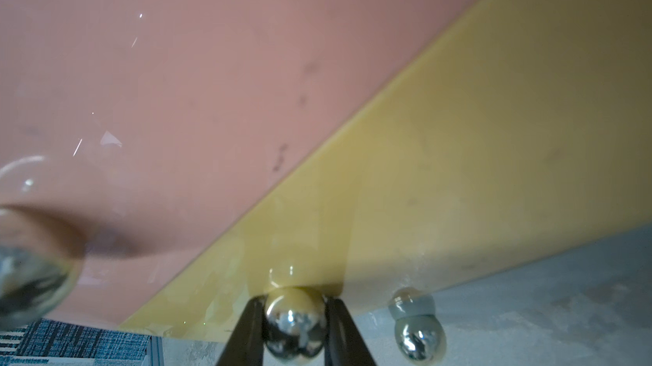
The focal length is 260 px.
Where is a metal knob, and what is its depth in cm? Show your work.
Pixel: (295, 328)
Endpoints: (265, 324), (326, 326)
Apparent size = √((326 - 265)² + (326 - 324)²) = 61 px
True size ≈ 2.0 cm
Distance = focal length · true size / apparent size = 260 · 2.0 / 61 = 8.5 cm
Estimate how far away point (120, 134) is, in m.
0.043
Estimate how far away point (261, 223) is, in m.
0.061
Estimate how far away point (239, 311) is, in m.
0.104
